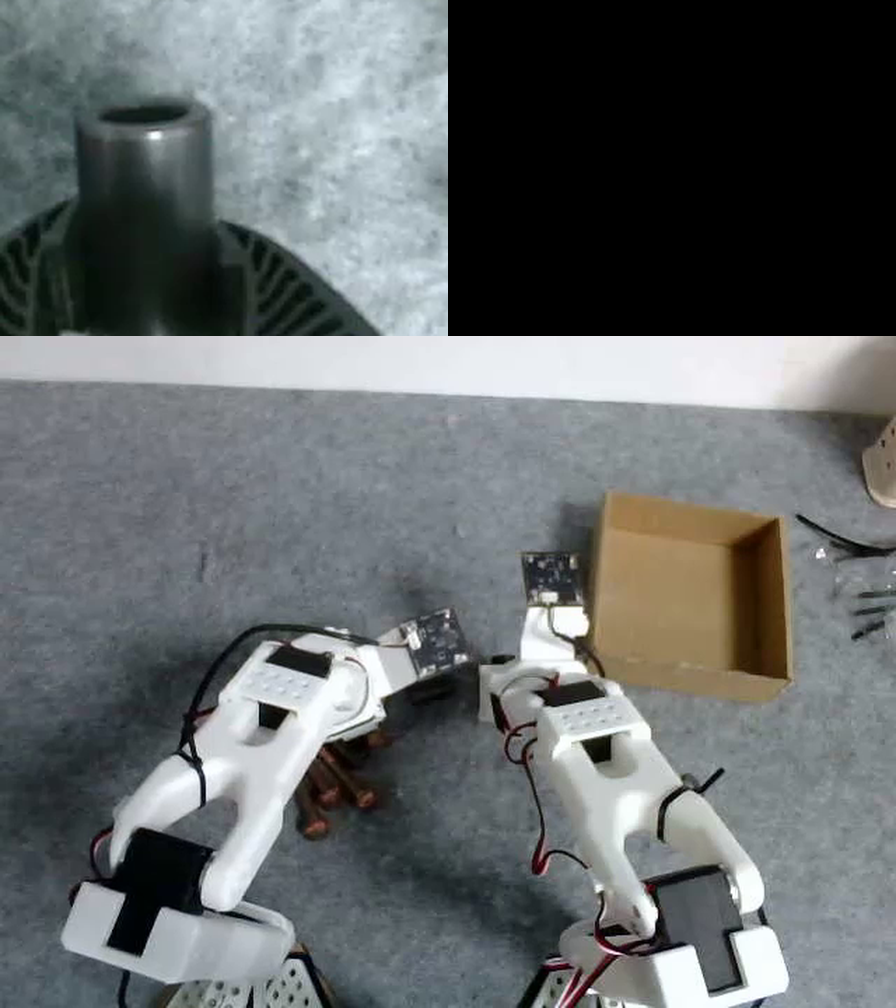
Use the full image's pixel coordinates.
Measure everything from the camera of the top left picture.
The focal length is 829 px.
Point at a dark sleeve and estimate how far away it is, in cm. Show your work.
Pixel: (143, 178)
Edges: (65, 240), (220, 240)
Apparent size = 220 - 65 = 155 px
Real size ~ 2.1 cm
Distance = focal length * real size / apparent size = 829 * 2.1 / 155 = 11.2 cm
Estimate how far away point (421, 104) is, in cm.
13.3
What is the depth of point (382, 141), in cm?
13.3
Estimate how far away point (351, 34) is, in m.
0.136
